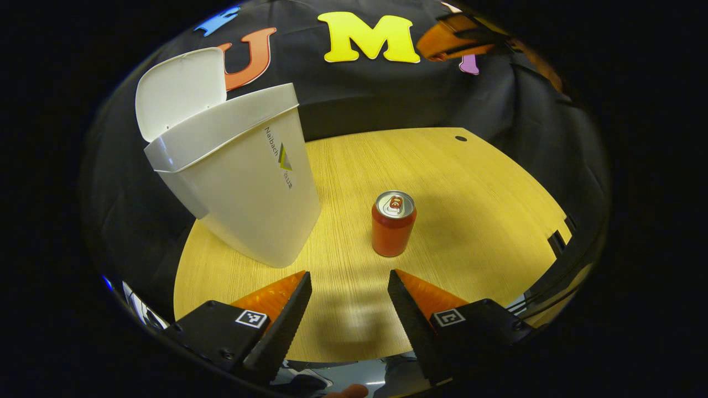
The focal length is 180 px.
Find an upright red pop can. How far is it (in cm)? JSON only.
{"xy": [393, 224], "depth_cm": 21.1}
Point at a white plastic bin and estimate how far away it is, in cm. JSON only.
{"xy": [244, 193], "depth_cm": 16.1}
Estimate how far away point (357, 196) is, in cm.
39.4
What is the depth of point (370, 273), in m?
0.26
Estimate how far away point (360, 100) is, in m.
0.51
